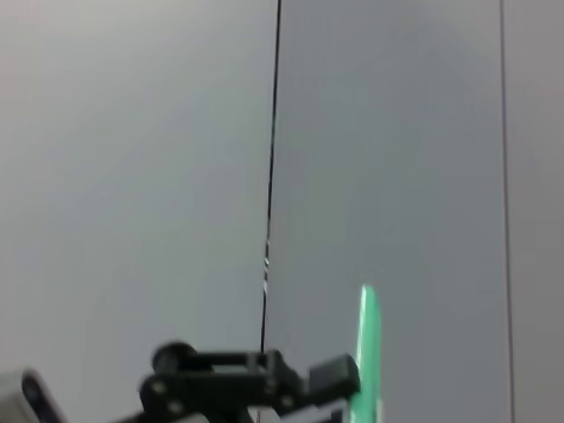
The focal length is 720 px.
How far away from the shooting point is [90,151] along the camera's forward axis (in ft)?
2.847

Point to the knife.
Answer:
(365,382)

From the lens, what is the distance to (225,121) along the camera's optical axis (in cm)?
97.6

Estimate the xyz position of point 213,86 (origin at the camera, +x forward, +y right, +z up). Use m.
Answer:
(0.976, -0.093, 0.170)

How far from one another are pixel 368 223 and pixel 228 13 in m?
0.400

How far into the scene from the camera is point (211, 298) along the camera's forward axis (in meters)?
0.912

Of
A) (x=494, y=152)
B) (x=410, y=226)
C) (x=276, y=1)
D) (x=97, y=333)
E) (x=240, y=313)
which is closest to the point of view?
(x=494, y=152)

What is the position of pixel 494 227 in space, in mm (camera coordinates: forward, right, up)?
(637, 187, -14)

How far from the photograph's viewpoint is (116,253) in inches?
33.83

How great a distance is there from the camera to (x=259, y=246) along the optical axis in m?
0.965

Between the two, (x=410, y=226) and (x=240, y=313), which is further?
(x=240, y=313)

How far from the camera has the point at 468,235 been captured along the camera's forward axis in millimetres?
663

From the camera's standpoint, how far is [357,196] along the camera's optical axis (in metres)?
0.820

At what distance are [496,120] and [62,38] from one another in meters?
0.523

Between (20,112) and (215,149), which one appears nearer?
(20,112)

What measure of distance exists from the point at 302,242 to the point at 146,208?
0.199m

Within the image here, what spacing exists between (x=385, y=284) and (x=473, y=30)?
26.7 centimetres

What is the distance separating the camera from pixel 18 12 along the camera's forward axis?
0.851 meters
